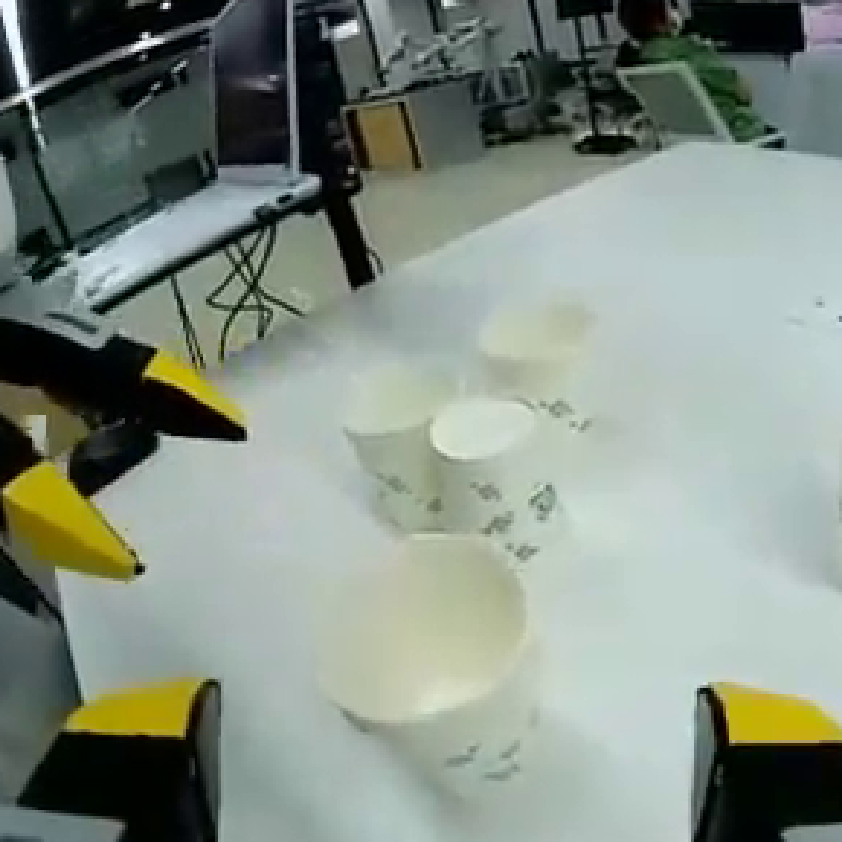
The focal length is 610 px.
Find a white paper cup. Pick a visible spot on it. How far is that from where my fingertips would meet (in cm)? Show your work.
Where the fingertips would meet: pixel (502, 641), depth ≈ 12.8 cm
White paper cup: pixel (492, 448), depth ≈ 27.4 cm
Ahead = object depth − fingertip depth = 27.4 − 12.8 = 14.6 cm
Right of the fingertips ≈ 0.7 cm
Down from the fingertips ≈ -3.0 cm
Distance = √(ahead² + right² + down²) = √(14.6² + 0.7² + (-3.0)²) = 14.9 cm
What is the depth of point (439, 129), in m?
4.557
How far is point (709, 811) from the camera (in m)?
0.072
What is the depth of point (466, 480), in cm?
27.7
